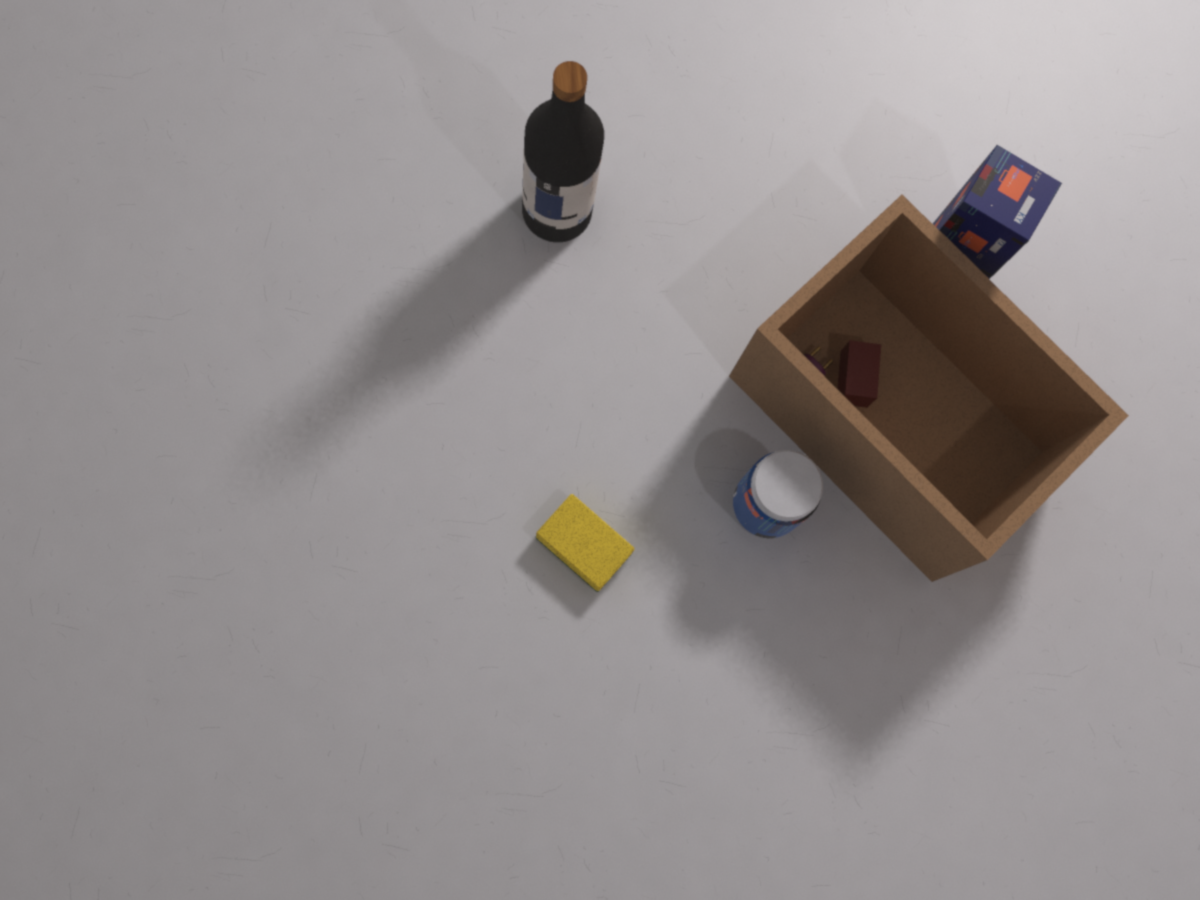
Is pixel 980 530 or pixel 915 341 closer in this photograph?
pixel 980 530

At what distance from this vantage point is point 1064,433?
140.1 cm

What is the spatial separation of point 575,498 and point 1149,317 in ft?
2.18

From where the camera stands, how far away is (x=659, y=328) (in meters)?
1.47

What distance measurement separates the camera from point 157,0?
1.51 meters

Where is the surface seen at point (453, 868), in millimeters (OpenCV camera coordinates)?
(-142, 405, 1342)

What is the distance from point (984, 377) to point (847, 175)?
27.1 centimetres

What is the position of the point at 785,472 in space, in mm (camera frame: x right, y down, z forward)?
(178, 22, 1335)

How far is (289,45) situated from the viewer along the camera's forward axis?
151.2 centimetres

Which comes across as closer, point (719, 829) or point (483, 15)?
point (719, 829)

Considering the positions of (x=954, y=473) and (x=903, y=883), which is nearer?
(x=903, y=883)

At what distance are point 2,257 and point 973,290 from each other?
0.99 meters

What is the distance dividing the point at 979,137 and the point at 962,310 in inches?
10.69

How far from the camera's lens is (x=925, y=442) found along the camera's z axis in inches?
57.56

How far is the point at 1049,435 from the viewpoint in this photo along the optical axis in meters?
1.43

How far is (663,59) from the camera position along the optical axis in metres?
1.54

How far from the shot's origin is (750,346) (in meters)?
1.35
